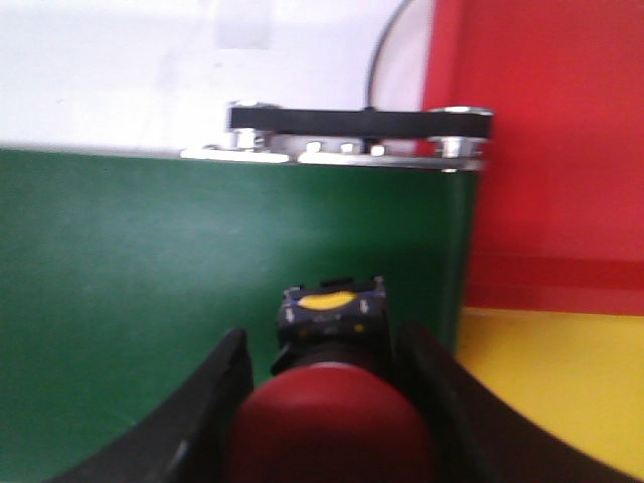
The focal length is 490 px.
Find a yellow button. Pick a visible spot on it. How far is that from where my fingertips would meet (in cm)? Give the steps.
Where the fingertips would meet: pixel (331, 365), depth ≈ 11.7 cm
Yellow button: pixel (327, 301), depth ≈ 11.3 cm
Forward = object depth - fingertip depth = 11.3 - 11.7 = -0.4 cm
Right of the fingertips ≈ -0.1 cm
Down from the fingertips ≈ -1.6 cm
Distance = √(forward² + right² + down²) = √((-0.4)² + (-0.1)² + (-1.6)²) = 1.7 cm
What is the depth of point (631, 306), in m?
0.24
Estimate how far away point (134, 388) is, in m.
0.21
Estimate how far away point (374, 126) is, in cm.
21.6
